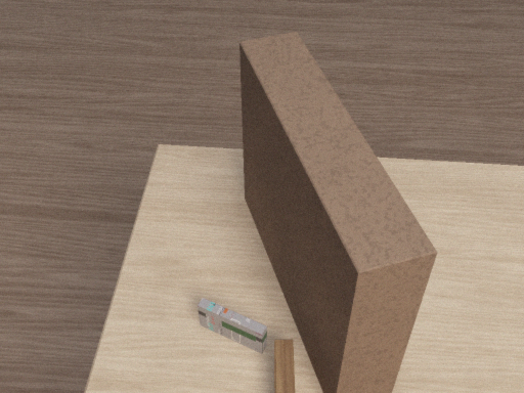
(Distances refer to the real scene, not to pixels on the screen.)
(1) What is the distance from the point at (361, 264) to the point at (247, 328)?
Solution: 6.2 inches
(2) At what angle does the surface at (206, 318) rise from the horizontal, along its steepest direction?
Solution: 90 degrees
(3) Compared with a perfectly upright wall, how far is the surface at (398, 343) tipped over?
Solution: 0 degrees
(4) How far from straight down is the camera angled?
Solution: 43 degrees
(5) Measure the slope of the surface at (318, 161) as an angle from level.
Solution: 0 degrees
